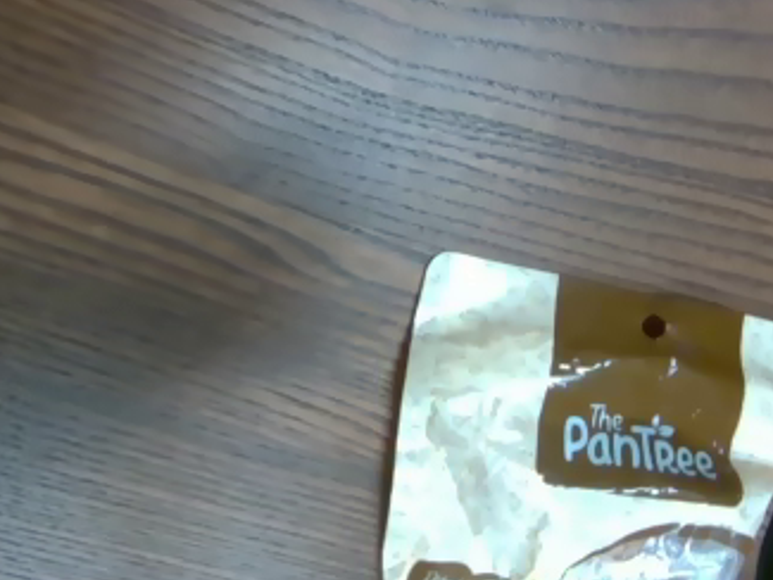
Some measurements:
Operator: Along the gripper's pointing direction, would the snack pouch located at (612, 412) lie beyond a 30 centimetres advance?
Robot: no
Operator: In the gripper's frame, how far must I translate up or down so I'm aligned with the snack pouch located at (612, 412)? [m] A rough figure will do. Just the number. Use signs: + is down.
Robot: +0.08
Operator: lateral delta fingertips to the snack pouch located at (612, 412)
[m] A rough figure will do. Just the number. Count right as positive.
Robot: +0.09
